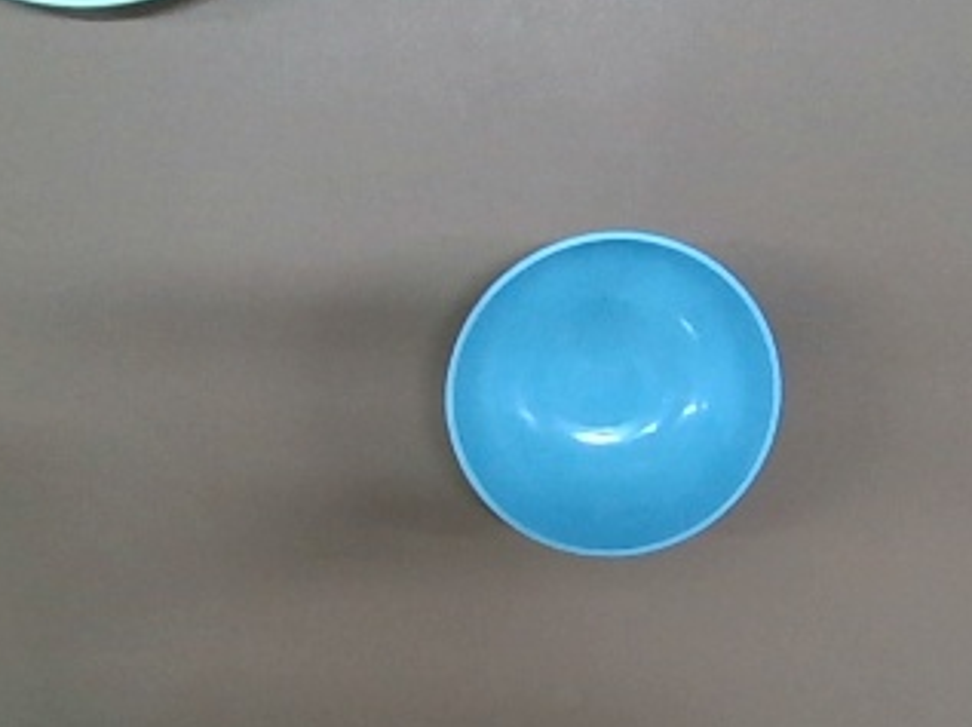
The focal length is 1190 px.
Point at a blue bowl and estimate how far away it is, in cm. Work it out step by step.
Pixel: (611, 388)
Edges: (446, 392), (780, 392)
Size in pixels = 780 - 446 = 334 px
True size ~ 13.7 cm
Depth = focal length * true size / size in pixels = 1190 * 13.7 / 334 = 48.8 cm
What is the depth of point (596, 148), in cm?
49.9
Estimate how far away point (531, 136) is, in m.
0.49
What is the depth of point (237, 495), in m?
0.53
